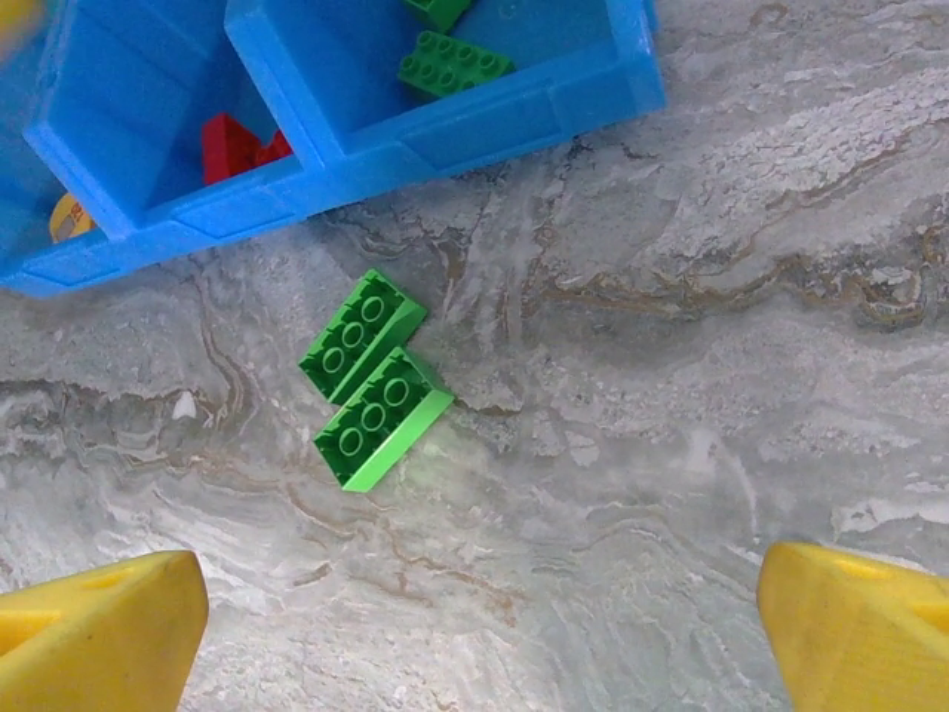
The green lego seen at column 404, row 396 or the green brick seen at column 442, row 67: which is farther from the fingertips of the gripper?
The green brick

Judging by the picture, is the gripper right of the red lego seen at column 229, row 147 or left of it?
Right

which way does the red lego seen at column 229, row 147 move in the image to get to the green lego seen at column 404, row 396, up or down?
Down

